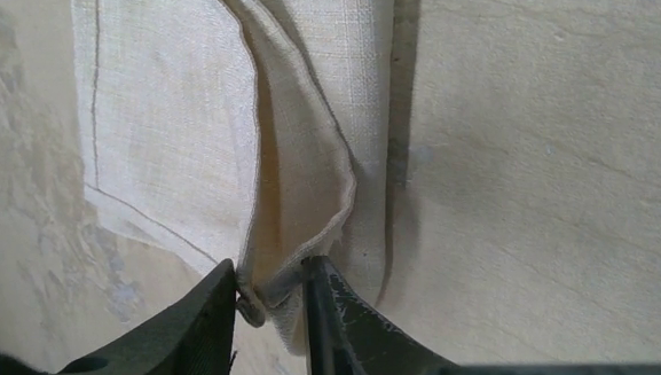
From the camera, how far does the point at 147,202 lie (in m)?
0.226

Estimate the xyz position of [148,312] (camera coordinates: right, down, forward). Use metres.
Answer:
(-0.109, 0.075, 0.288)

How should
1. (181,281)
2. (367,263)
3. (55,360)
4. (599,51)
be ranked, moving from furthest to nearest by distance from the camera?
(55,360), (181,281), (367,263), (599,51)

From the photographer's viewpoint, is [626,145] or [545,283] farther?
[545,283]

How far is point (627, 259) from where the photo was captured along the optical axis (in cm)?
14.9

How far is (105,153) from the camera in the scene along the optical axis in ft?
0.741

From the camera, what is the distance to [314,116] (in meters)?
0.168

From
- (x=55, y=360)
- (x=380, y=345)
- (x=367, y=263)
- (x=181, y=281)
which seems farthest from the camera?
(x=55, y=360)

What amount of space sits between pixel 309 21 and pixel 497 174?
78 mm

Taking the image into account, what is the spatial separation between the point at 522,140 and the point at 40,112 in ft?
0.841

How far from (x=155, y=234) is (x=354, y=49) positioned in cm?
14.0

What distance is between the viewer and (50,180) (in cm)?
29.1

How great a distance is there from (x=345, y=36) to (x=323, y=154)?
4.0 cm

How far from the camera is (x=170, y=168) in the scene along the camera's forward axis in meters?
0.212

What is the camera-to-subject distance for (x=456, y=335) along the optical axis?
0.616 feet

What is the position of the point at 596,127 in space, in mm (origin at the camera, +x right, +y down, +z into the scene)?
(74, -17, 140)

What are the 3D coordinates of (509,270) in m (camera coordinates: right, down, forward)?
(0.060, 0.028, 0.168)

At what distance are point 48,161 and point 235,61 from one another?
0.590 ft

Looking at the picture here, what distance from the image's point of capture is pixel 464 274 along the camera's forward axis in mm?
177

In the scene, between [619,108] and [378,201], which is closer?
[619,108]

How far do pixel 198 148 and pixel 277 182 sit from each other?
0.051 metres

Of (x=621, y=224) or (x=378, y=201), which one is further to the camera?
(x=378, y=201)

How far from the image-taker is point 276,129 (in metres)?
0.166
